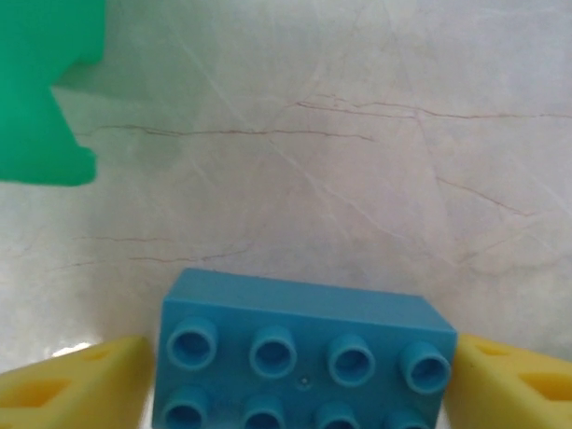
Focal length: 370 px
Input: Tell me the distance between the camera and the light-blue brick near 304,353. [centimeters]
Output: 7.5
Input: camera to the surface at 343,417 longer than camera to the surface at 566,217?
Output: no
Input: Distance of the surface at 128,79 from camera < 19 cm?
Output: yes
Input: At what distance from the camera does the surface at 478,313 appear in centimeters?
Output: 9.9
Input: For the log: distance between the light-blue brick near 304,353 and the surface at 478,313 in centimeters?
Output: 5.4
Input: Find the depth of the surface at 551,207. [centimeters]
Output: 9.5
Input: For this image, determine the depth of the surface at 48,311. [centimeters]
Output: 9.3
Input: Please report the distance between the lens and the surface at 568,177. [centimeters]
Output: 9.3
